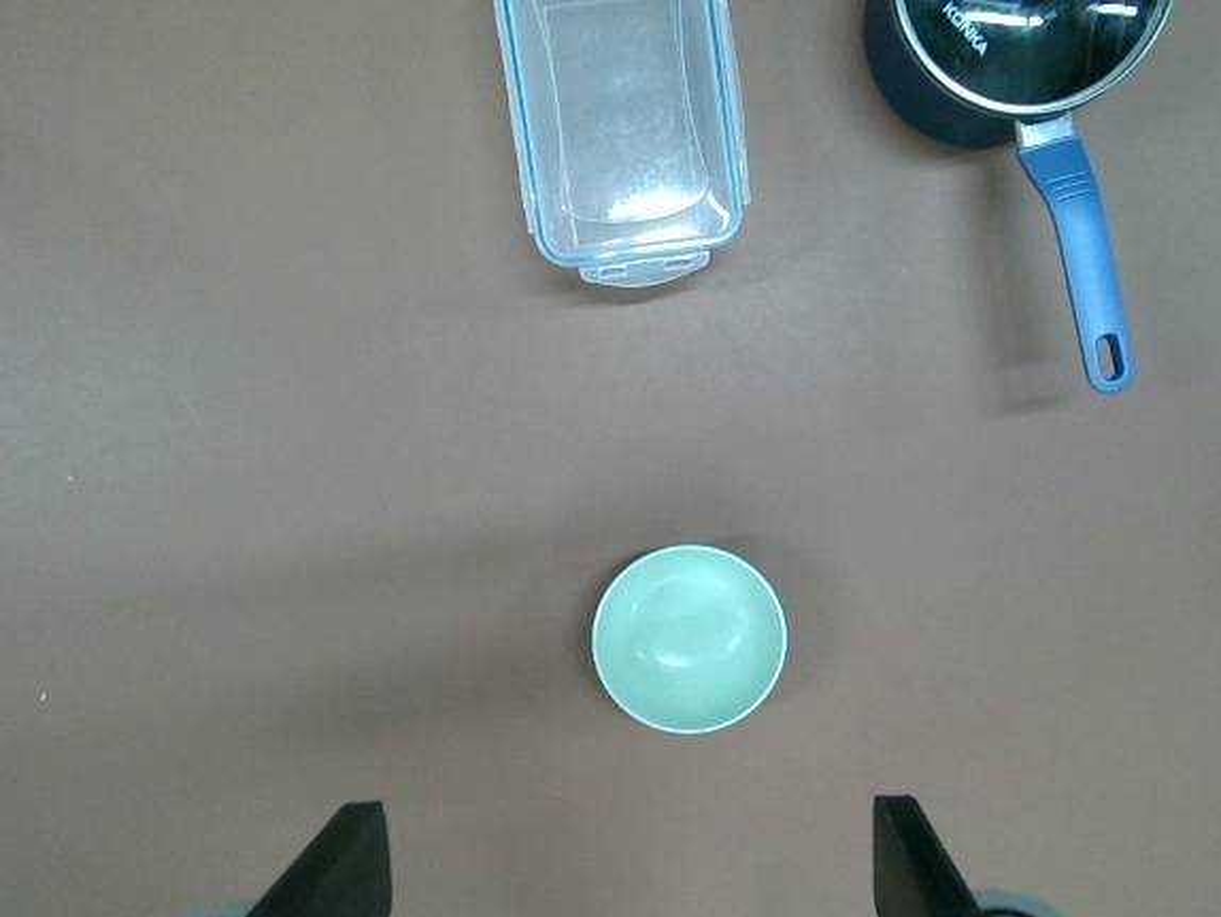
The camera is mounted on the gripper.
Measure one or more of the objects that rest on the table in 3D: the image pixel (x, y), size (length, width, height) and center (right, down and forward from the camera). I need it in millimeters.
1. mint green bowl: [688, 639]; [132, 126, 38]; [58, 128, 587] mm

